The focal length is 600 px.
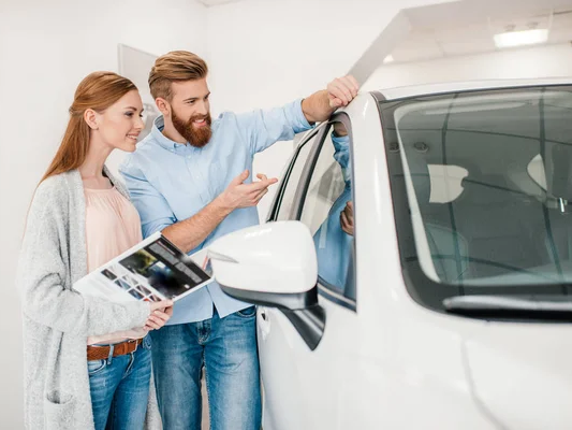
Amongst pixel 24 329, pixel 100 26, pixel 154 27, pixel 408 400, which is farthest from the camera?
pixel 154 27

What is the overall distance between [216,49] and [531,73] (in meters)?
6.60

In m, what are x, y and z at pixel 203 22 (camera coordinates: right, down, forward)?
(-0.85, -1.98, 6.24)

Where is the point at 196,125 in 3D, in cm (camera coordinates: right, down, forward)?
(-30, -30, 201)

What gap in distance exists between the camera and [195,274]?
1531mm

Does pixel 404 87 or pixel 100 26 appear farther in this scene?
pixel 100 26

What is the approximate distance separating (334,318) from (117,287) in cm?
71

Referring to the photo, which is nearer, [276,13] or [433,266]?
[433,266]

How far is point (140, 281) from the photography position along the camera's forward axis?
5.08 ft

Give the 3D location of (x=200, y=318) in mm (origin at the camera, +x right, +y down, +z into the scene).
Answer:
(-265, 319, 1869)

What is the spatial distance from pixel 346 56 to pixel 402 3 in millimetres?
694

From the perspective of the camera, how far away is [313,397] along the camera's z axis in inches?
41.6

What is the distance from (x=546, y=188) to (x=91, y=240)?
1.14 meters

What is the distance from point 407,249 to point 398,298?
98 mm

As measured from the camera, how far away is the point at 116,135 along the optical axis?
1735 mm

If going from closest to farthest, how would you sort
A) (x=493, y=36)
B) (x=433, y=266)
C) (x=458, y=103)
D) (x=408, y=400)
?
(x=408, y=400)
(x=433, y=266)
(x=458, y=103)
(x=493, y=36)

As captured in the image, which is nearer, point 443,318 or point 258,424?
point 443,318

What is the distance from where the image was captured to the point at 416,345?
2.88 ft

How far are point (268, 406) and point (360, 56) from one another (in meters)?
4.60

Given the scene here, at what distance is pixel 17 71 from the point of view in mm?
3522

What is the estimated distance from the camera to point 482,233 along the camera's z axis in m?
1.06

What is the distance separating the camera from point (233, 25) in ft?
20.3

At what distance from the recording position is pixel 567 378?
31.2 inches
